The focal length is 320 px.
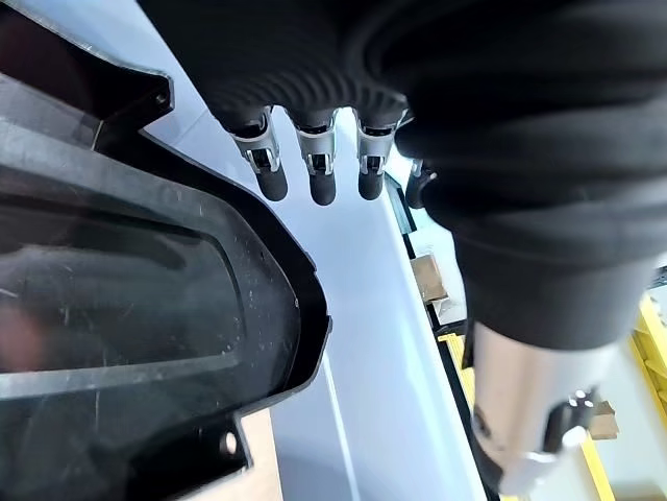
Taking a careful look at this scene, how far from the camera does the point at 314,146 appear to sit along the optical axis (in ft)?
0.526

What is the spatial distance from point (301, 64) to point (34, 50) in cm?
16.9

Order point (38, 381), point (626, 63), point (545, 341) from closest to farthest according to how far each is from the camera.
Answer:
point (626, 63)
point (545, 341)
point (38, 381)

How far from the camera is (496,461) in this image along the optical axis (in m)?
0.083

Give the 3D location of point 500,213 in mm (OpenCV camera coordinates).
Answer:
(27, -10, 56)

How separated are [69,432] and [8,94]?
16.0 cm

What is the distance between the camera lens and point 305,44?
6.1cm

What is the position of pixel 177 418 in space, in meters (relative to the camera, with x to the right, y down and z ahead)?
(-0.078, 0.071, 0.157)

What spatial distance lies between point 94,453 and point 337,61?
0.161 meters

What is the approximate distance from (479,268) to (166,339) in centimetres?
16.2

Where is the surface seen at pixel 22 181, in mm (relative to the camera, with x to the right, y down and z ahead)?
(-145, -40, 148)

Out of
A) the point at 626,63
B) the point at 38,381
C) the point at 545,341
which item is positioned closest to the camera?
the point at 626,63

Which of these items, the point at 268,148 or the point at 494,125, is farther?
the point at 268,148

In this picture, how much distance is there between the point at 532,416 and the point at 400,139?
6.6 centimetres

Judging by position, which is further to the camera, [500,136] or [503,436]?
[503,436]

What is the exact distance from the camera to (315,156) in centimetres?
16.7

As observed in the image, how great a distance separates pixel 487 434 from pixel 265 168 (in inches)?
5.32

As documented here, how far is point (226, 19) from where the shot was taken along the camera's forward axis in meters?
0.060

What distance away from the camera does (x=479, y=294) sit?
0.067 m

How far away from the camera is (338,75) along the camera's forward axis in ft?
0.218

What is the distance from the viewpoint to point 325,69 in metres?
0.066

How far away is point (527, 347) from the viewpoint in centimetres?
6.4
